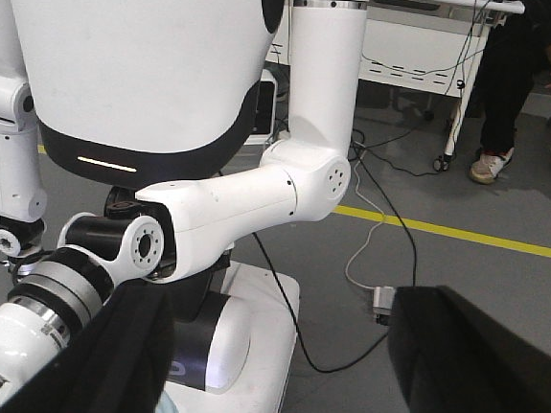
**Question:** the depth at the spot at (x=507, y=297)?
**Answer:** 1.61 metres

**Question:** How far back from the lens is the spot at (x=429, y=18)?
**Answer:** 1.98 metres

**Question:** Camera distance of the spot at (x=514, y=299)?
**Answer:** 1.61 metres

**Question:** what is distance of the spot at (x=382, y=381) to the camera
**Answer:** 1.31 metres

